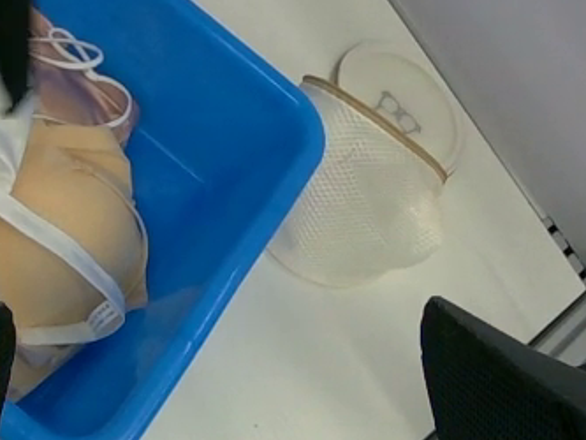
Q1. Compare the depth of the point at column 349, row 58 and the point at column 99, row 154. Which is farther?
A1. Checking the point at column 349, row 58 against the point at column 99, row 154, the farther from the camera turns out to be the point at column 349, row 58.

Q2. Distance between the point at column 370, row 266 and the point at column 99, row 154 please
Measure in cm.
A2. From the point at column 370, row 266 to the point at column 99, row 154 it is 24.3 centimetres.

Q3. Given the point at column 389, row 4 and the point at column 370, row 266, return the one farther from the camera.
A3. For the point at column 389, row 4 versus the point at column 370, row 266, the deeper object is the point at column 389, row 4.

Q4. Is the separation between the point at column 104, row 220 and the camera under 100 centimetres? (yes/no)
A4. yes

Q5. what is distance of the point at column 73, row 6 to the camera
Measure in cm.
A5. From where the picture was taken, the point at column 73, row 6 is about 51.7 centimetres away.

